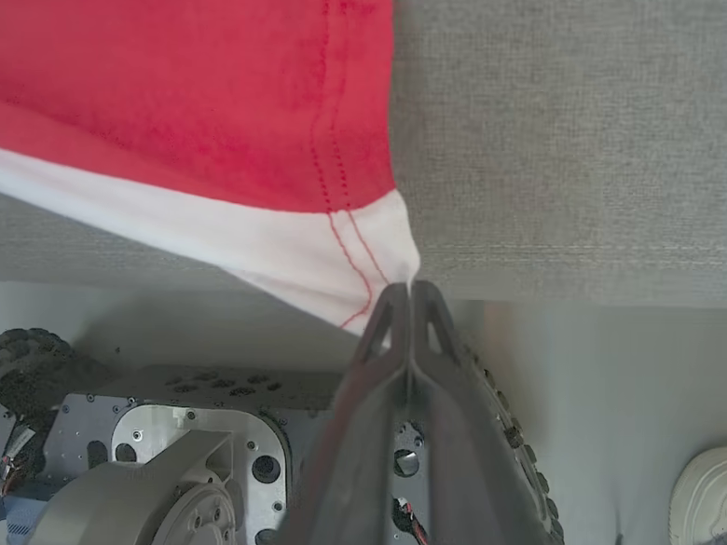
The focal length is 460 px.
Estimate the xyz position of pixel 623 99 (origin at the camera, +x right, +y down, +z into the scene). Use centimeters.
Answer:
(9.3, -6.3, 15.4)

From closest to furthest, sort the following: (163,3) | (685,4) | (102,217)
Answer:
1. (685,4)
2. (163,3)
3. (102,217)

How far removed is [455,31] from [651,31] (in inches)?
2.71

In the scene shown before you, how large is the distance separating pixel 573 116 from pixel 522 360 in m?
0.36

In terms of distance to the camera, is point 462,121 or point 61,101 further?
point 61,101

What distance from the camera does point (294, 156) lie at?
0.18m

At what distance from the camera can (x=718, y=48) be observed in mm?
144

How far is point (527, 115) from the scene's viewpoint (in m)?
0.16

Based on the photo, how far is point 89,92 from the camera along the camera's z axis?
0.642 ft

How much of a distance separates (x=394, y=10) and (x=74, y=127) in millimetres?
138

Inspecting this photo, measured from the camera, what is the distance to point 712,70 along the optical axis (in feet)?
0.48

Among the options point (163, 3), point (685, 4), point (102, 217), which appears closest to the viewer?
point (685, 4)

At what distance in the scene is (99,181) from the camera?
0.20 metres

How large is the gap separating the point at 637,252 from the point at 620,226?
13mm

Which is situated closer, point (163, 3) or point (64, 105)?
point (163, 3)

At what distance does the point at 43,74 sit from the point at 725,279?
0.934ft

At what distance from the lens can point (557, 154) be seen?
0.535 ft

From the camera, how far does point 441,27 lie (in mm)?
162

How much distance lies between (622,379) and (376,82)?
43.0cm

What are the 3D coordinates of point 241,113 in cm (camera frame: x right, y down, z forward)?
(-4.7, -6.2, 18.6)

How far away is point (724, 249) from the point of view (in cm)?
15.9

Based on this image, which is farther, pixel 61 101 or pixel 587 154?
pixel 61 101

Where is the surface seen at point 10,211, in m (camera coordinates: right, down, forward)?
(-0.157, -0.027, 0.222)
